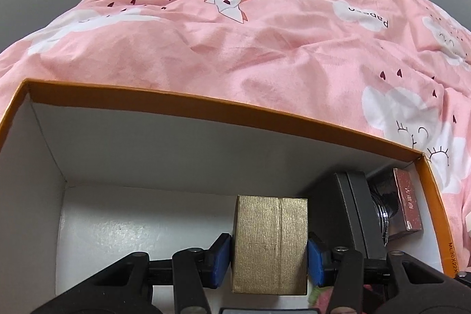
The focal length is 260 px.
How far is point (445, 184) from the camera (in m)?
0.324
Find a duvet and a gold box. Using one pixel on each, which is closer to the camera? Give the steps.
Duvet: at (268, 35), depth ≈ 30.5 cm
Gold box: at (269, 240), depth ≈ 13.5 cm
Depths: 13.5 < 30.5
Closer to the camera: gold box
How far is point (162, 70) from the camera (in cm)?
22.4
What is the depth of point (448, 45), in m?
0.544
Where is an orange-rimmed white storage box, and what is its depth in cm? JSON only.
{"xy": [199, 100], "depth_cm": 11.9}
